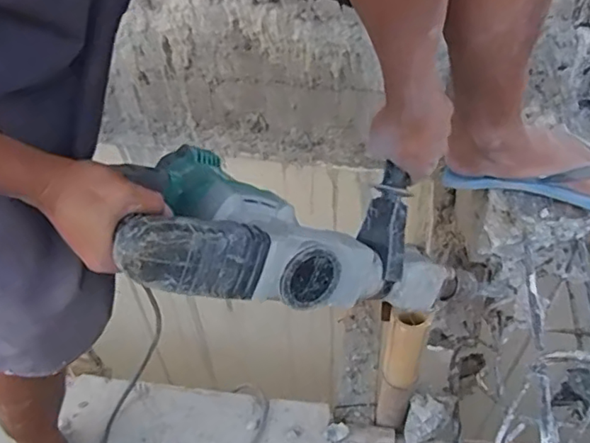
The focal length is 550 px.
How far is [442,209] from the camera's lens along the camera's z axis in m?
0.96

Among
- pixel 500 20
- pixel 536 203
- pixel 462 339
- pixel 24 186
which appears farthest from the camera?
pixel 462 339

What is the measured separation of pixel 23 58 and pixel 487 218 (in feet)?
1.76

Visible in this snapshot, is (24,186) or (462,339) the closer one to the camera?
(24,186)

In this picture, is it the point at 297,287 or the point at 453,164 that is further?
the point at 453,164

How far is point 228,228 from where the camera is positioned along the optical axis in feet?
1.50

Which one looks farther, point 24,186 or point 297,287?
point 297,287

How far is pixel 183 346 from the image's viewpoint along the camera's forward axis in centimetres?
181.1

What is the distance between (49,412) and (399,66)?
633 millimetres

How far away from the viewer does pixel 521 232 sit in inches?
27.10

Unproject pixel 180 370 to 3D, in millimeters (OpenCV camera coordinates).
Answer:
(-380, 500, 1815)

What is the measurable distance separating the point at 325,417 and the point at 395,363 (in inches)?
9.06

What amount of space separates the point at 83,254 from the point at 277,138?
691 millimetres

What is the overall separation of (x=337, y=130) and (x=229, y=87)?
212 mm

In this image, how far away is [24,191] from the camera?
1.386ft

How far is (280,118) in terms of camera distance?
1073 millimetres

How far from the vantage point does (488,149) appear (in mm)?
669

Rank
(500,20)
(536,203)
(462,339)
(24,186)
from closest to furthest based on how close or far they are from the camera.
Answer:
(24,186) < (500,20) < (536,203) < (462,339)

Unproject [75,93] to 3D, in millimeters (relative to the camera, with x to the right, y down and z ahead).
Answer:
(-177, -102, 473)

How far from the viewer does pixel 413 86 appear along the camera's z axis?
0.47 metres

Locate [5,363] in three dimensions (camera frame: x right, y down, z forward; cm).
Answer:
(-29.9, 14.9, 57.4)

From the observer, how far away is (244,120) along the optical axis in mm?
1093

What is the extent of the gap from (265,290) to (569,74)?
696mm
